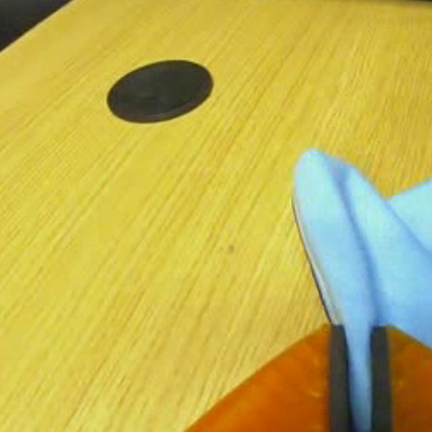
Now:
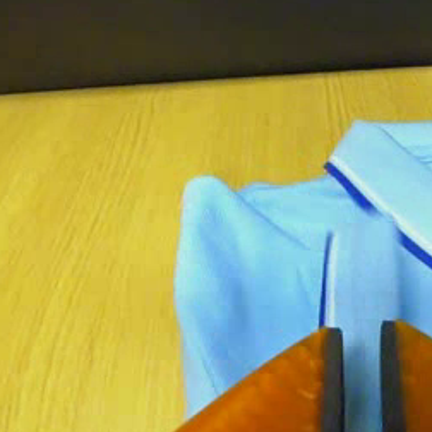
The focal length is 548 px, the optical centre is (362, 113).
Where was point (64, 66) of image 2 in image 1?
out of view
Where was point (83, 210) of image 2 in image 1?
out of view
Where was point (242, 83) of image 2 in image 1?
out of view
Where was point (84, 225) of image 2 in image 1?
out of view
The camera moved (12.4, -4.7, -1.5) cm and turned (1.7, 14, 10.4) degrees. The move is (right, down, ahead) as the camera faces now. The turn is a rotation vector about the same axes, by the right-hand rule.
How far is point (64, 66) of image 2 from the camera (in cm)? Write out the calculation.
Match in image 1: out of view, so can't triangulate
Depth by eye ≈ 33.2 cm
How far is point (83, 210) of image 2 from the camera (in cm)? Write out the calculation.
Match in image 1: out of view, so can't triangulate
Depth by eye ≈ 24.1 cm
